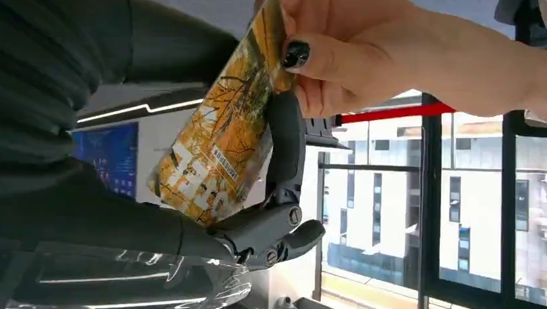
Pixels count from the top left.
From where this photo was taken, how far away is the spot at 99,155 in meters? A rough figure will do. 5.7 m
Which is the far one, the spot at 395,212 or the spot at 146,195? The spot at 146,195
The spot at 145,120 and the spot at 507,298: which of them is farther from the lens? The spot at 145,120
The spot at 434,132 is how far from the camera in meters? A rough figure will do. 3.0 m
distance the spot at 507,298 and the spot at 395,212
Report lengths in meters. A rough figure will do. 1.2 m
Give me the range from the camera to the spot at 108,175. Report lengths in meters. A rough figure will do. 5.4 m
